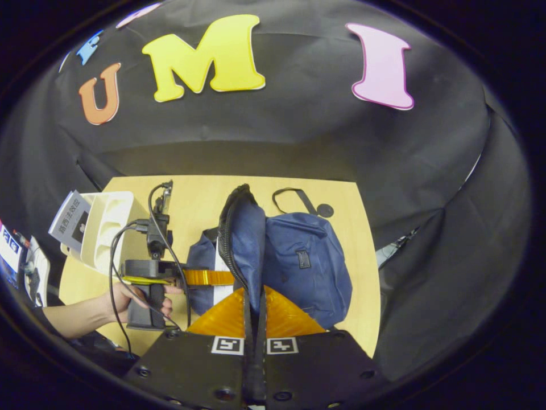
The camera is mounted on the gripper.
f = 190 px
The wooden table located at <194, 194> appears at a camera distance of 26.3 in.
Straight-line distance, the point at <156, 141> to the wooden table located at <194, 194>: 11.5 in.
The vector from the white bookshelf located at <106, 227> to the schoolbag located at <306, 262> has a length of 21.4 in.
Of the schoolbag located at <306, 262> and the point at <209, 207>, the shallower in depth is the schoolbag located at <306, 262>.
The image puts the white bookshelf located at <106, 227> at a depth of 14.0 in.
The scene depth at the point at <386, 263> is 42.9 in.
